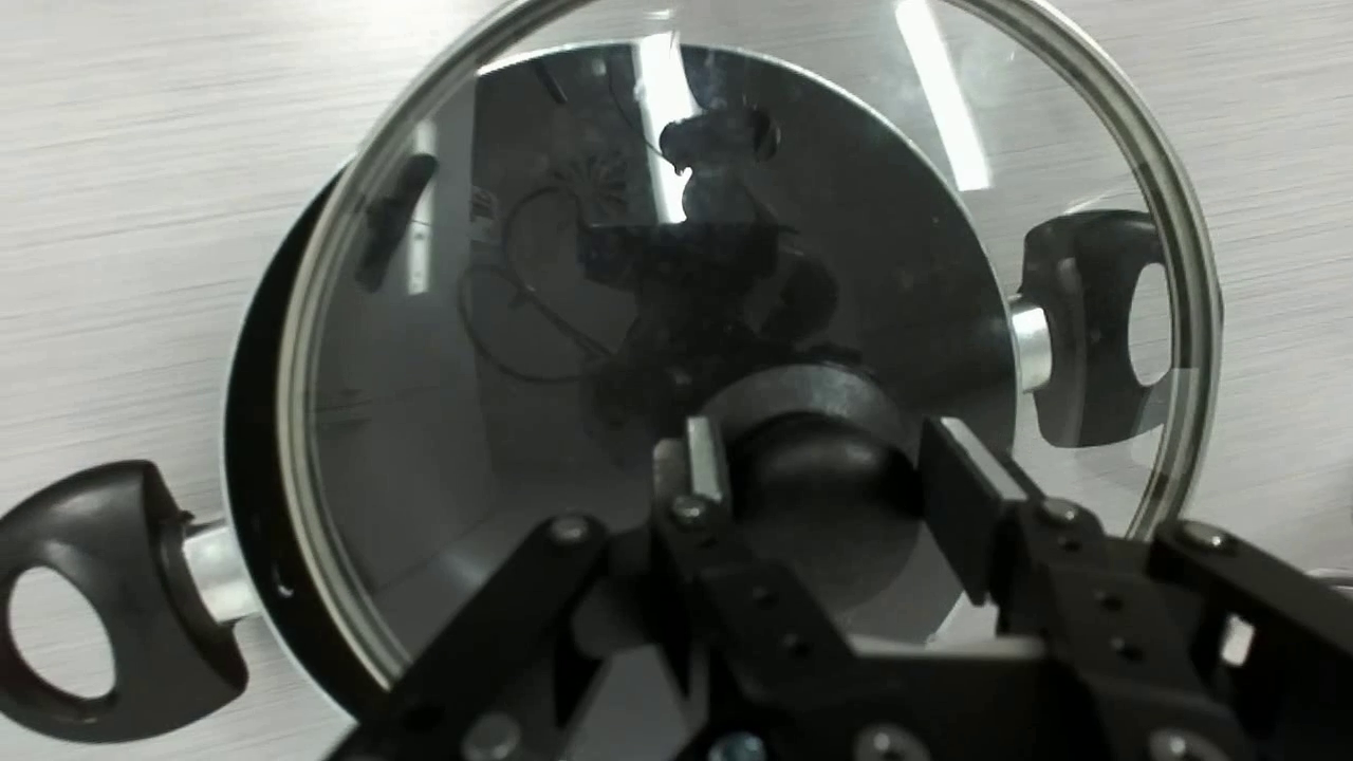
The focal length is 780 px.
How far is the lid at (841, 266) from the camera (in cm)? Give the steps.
Physical span ≈ 24.6 cm
Endpoints: (281, 375), (1192, 198)
Span in the image = √((1192 − 281)² + (375 − 198)²) = 928 px
Depth = focal length × physical span ÷ span in the image = 780 × 24.6 ÷ 928 = 20.7 cm
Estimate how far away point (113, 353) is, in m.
0.311
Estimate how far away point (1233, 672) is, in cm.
12.1
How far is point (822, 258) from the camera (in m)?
0.209
